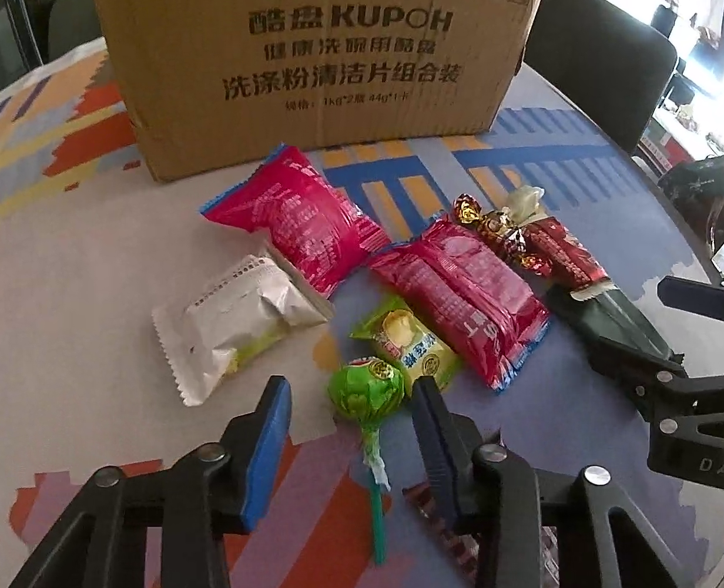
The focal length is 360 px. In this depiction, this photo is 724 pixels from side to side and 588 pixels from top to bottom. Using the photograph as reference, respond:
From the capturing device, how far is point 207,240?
16.8 cm

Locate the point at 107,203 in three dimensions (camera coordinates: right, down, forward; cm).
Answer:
(-15.5, -5.6, 17.6)

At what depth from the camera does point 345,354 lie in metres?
0.146

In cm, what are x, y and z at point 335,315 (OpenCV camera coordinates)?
(-1.1, 0.9, 15.4)

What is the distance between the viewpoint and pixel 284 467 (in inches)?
4.75

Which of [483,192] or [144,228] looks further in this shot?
[483,192]

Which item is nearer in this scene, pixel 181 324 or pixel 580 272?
pixel 181 324

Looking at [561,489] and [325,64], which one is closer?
[561,489]

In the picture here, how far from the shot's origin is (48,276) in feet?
0.483

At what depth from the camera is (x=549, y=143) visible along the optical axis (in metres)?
0.247

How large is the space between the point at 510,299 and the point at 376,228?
0.069 metres

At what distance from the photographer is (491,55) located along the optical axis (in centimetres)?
17.0

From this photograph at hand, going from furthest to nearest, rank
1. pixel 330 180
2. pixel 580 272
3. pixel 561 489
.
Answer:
pixel 330 180, pixel 580 272, pixel 561 489

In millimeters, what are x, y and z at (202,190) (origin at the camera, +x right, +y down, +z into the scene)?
(-90, -59, 185)

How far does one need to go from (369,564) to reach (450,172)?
209 mm

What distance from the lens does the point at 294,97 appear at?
16.6 centimetres

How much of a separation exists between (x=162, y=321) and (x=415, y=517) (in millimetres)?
125

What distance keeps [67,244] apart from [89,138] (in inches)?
4.66

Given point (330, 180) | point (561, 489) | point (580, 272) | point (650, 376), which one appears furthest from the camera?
point (330, 180)

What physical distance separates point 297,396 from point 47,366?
0.128 m

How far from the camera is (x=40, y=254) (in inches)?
6.04

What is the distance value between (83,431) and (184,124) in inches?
6.16

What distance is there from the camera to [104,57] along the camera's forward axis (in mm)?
307
